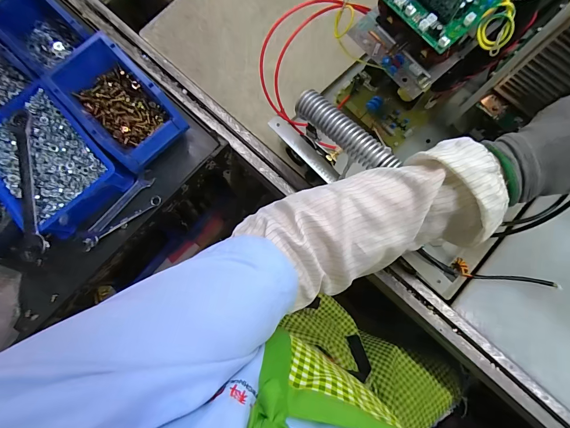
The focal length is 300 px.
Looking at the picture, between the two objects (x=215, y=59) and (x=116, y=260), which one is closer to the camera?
(x=116, y=260)

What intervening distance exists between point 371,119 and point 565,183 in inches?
10.40

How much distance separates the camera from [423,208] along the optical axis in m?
0.26

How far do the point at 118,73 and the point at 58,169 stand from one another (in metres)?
0.18

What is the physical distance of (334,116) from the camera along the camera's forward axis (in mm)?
342

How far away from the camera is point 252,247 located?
248 millimetres

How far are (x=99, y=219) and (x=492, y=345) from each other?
61.7 centimetres

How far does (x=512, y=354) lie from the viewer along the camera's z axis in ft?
1.44

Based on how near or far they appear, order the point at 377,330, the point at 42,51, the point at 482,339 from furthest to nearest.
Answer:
1. the point at 377,330
2. the point at 42,51
3. the point at 482,339

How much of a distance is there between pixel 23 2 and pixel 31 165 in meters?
0.31

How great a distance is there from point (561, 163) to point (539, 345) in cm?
34.3

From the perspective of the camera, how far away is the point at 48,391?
0.13 m

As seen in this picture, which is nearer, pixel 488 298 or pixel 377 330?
pixel 488 298

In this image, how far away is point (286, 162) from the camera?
1.625 feet

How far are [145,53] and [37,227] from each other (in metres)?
0.34

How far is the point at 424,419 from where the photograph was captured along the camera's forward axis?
54.2 cm

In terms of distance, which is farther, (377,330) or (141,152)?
(377,330)

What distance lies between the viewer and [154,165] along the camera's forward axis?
47.3cm

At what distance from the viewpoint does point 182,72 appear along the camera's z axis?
0.52 m

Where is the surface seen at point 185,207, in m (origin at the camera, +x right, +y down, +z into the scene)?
(-0.272, -0.019, 0.819)

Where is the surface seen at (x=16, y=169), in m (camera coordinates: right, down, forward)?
(-0.388, -0.064, 0.433)

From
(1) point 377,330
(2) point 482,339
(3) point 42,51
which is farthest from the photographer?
(1) point 377,330

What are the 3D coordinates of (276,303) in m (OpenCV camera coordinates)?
(-0.007, 0.068, 0.228)
